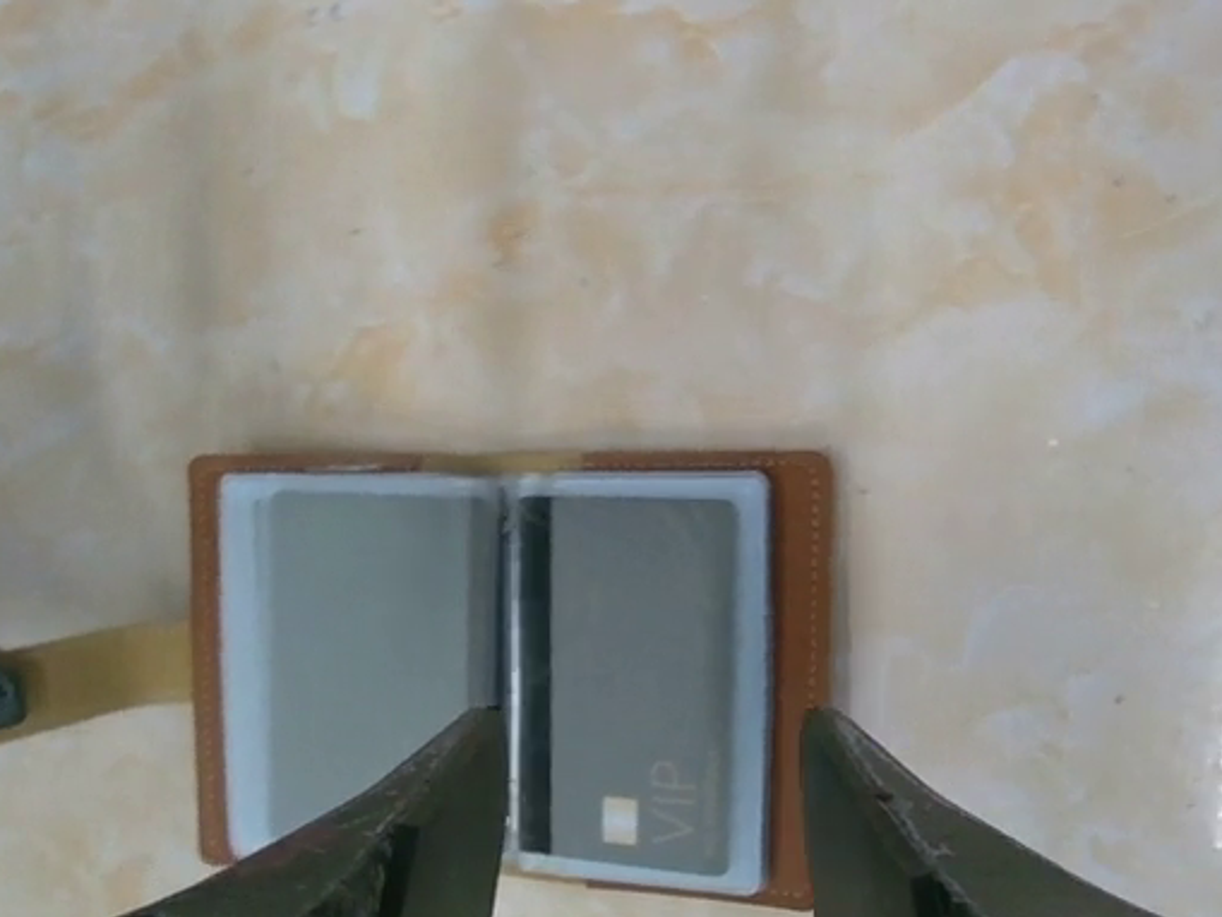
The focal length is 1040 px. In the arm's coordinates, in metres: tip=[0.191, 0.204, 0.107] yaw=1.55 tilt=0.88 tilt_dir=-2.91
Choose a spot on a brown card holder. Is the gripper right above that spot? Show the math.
Brown card holder: pixel (795, 469)
Spot straight below the gripper: (767, 665)
Offset right in the image ~ 0.004 m
Offset up in the image ~ 0.043 m
Image right, in the arm's axes = (cos(yaw), sin(yaw)) = (cos(1.55), sin(1.55)) = (0.021, 1.000)
Image up, in the arm's axes = (-sin(yaw), cos(yaw)) = (-1.000, 0.021)
Move = offset right * image right + offset up * image up = 0.004 * (0.021, 1.000) + 0.043 * (-1.000, 0.021) = (-0.043, 0.005) m
New position = tip + move = (0.191, 0.204) + (-0.043, 0.005) = (0.148, 0.209) m
Length of the move = sqrt((-0.043)**2 + 0.005**2) = 0.043 m
Lined up (within 0.02 m)? 0.043 >= 0.02, so no
